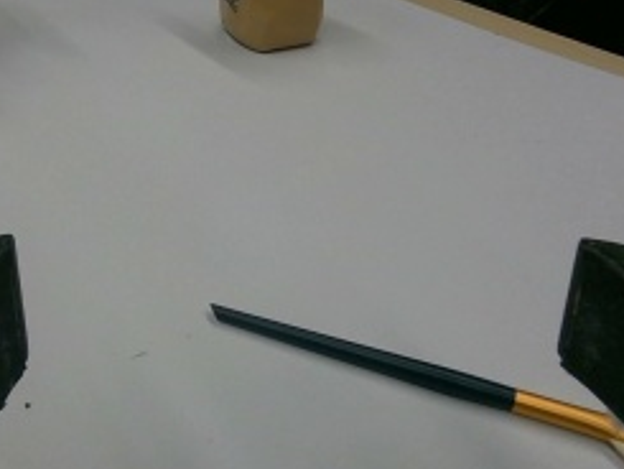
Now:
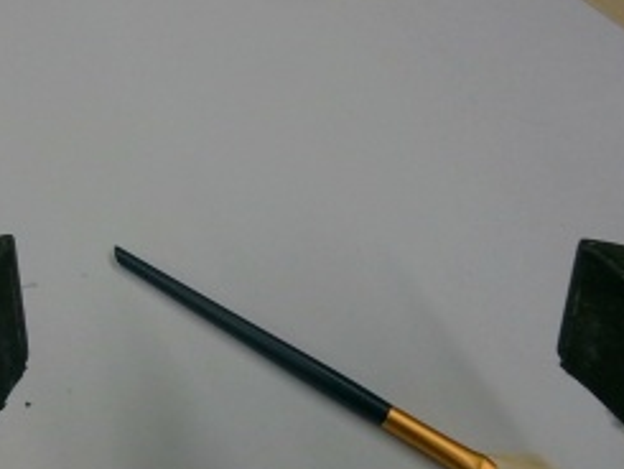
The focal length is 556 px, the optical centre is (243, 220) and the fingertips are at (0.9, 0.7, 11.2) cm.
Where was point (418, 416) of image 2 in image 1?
[548, 395]
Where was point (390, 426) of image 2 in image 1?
[521, 409]
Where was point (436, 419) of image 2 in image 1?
[562, 396]
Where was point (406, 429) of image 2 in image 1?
[538, 409]
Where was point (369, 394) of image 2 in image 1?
[492, 384]
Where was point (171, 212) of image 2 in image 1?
[251, 269]
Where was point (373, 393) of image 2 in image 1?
[496, 382]
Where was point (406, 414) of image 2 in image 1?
[535, 394]
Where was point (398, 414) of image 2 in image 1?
[527, 396]
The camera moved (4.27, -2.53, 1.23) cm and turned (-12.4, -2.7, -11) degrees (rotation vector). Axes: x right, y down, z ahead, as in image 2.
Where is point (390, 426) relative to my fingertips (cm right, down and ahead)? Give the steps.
Match in image 1: (521, 409)
Lens distortion: small
With the camera's turn undone = (521, 409) rotated by (12.4, 2.7, 11) degrees = (508, 335)
Disparity in x = 508 − 390 = 118 px
Pixels from centre = 508 − 243 = 265 px
Depth = (focal length × move right − pixels from centre × move ahead) ÷ disparity = (556 × 4.27 − 265 × 1.23) ÷ 118 = (2374.12 − 325.95) ÷ 118 = 2048.17 ÷ 118 = 17.4 cm
Right of the camera = (x − centre x) × depth ÷ focal length = (390 − 243) × 17.4 ÷ 556 = 4.6 cm
Down from the camera = (y − centre y) × depth ÷ focal length = (426 − 220) × 17.4 ÷ 556 = 6.4 cm
From the fingertips = (right, down, depth) − fingertips = (4.6, 6.4, 17.4) − (0.9, 0.7, 11.2) = (3.7, 5.7, 6.2) cm
Between the fingers? no
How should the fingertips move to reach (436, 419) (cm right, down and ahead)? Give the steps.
Match in image 1: (562, 396)
Lens distortion: small
With the camera's turn undone = (562, 396) rotated by (12.4, 2.7, 11) degrees = (552, 331)
Disparity in x = 552 − 436 = 116 px
Pixels from centre = 552 − 243 = 309 px
Depth = (focal length × move right − pixels from centre × move ahead) ÷ disparity = (556 × 4.27 − 309 × 1.23) ÷ 116 = (2374.12 − 380.07) ÷ 116 = 1994.05 ÷ 116 = 17.2 cm
Right of the camera = (x − centre x) × depth ÷ focal length = (436 − 243) × 17.2 ÷ 556 = 6.0 cm
Down from the camera = (y − centre y) × depth ÷ focal length = (419 − 220) × 17.2 ÷ 556 = 6.2 cm
From the fingertips = (right, down, depth) − fingertips = (6.0, 6.2, 17.2) − (0.9, 0.7, 11.2) = (5.1, 5.5, 6.0) cm
Between the fingers? no
